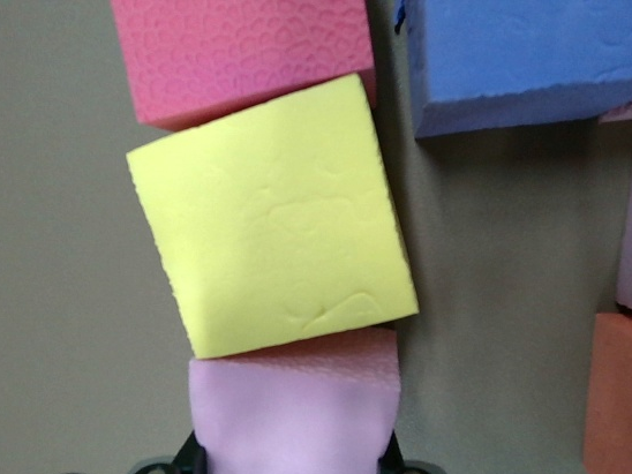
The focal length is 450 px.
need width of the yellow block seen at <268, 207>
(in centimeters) 6.0
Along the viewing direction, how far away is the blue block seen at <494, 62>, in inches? 3.8
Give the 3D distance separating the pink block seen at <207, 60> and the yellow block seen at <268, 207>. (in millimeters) 36
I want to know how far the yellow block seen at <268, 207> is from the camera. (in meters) 0.109
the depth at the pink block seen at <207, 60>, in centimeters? 10.2
